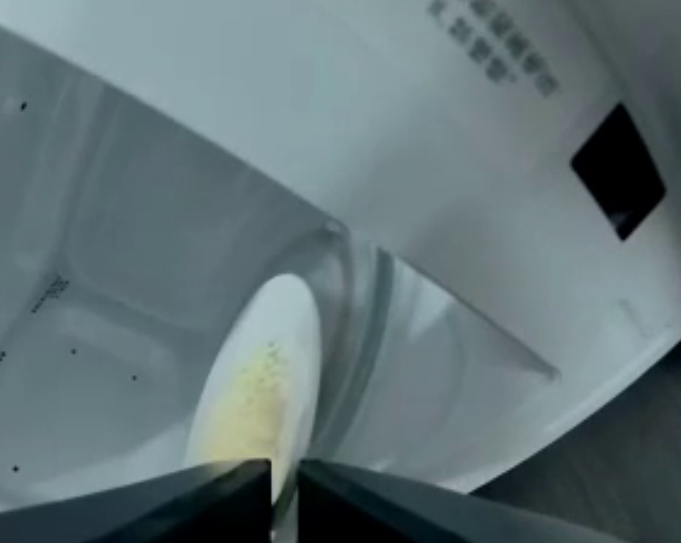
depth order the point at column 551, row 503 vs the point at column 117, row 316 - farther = The point at column 117, row 316
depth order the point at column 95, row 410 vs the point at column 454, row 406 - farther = The point at column 95, row 410
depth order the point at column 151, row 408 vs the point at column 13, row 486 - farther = The point at column 151, row 408
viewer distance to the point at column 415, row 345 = 12.6 cm
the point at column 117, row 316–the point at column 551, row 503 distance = 38.4 cm
